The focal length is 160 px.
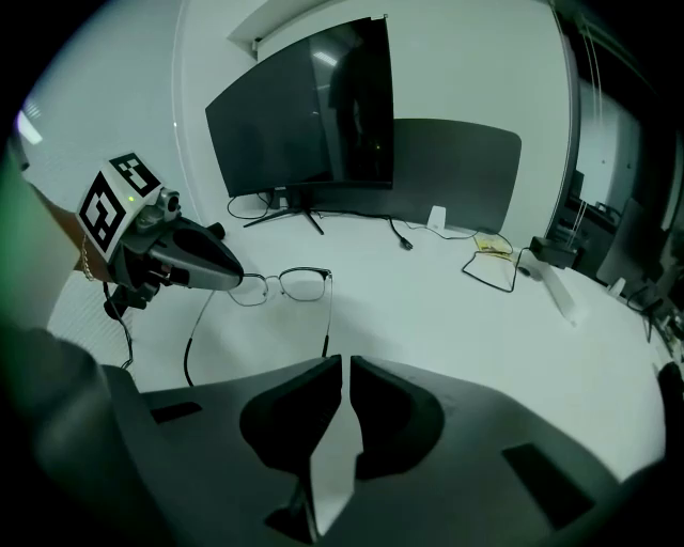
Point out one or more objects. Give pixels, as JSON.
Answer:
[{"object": "glasses", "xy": [283, 286]}]

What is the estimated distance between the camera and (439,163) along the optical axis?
28.7 centimetres

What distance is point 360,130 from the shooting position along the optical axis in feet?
0.831

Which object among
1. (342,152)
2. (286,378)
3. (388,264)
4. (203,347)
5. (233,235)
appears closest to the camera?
(286,378)

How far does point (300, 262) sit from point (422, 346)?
0.776ft

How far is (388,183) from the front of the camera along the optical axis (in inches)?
11.88

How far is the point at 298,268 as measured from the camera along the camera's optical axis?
0.896 feet

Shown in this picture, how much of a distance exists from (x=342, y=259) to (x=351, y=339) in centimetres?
15.9

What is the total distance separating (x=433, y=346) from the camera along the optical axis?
0.144 m

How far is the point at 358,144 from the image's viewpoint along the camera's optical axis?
0.274 meters

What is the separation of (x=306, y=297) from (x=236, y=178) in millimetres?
548

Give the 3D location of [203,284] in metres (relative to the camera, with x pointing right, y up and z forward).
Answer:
(-0.151, -0.010, 0.140)

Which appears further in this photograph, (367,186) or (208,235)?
(367,186)

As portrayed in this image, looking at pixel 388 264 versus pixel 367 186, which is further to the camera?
pixel 367 186

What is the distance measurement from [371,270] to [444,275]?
117mm

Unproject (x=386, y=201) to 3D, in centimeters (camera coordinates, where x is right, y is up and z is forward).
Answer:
(11.0, 20.0, 40.8)

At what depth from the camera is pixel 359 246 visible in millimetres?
323

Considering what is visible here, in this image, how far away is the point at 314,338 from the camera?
16.6cm
